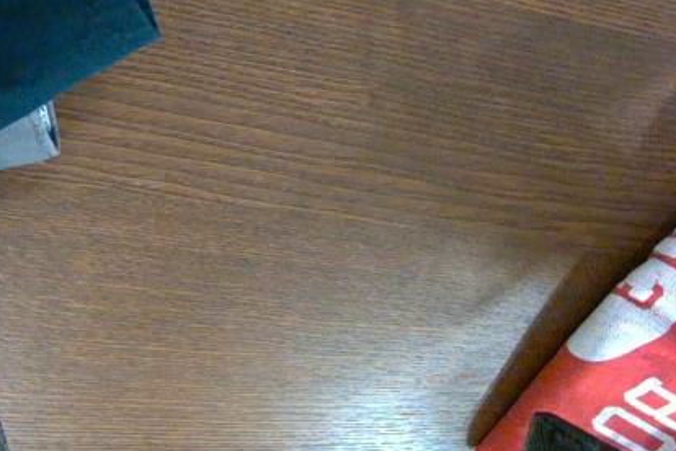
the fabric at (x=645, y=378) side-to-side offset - 7.6 inches right.
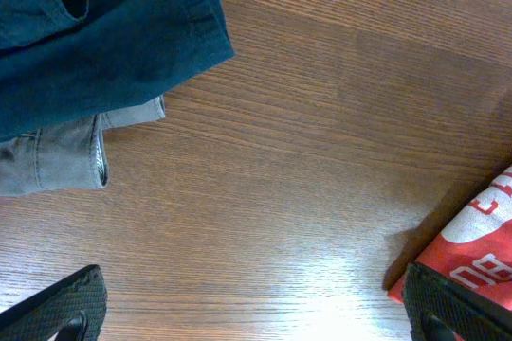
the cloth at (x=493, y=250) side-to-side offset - 8.3 inches right.
